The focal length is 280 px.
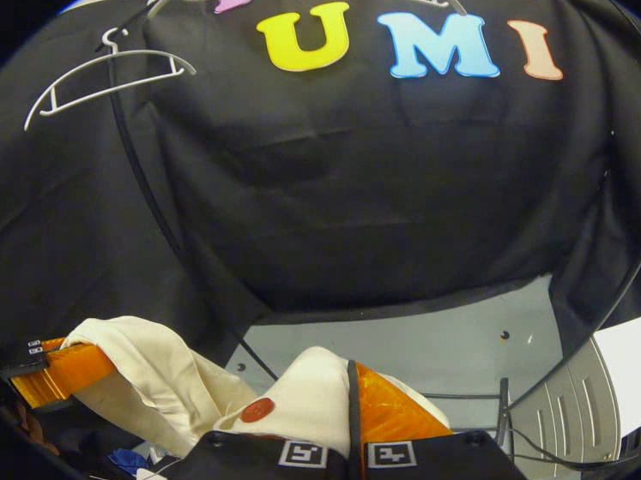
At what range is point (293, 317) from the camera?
4.241ft

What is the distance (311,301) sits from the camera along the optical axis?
121.5cm

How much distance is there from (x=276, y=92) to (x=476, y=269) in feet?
3.566

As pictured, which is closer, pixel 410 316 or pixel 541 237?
pixel 541 237

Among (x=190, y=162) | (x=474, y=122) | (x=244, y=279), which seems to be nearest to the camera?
(x=474, y=122)

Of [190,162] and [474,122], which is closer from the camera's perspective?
[474,122]

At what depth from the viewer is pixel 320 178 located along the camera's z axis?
882 mm

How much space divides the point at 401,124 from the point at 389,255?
1.798ft

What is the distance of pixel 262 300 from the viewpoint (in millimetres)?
1230

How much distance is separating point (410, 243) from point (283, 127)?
0.646 metres

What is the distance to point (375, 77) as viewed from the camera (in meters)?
0.674

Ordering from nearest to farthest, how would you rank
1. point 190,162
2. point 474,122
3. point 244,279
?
point 474,122 < point 190,162 < point 244,279

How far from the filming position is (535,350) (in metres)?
0.794

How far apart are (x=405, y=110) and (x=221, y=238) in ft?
2.754

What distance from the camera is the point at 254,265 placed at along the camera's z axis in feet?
3.635

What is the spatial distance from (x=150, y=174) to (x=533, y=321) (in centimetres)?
171.0

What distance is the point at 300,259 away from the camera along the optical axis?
1.079 m

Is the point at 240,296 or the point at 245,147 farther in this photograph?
the point at 240,296

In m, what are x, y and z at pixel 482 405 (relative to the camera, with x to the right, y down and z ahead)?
(0.585, 0.698, 0.705)

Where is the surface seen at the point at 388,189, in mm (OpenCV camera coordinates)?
(221, -189, 872)

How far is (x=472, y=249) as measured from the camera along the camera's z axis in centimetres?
97.0

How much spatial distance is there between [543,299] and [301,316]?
120.1 cm

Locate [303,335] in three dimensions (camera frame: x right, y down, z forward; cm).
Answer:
(-9.2, 53.7, 129.1)
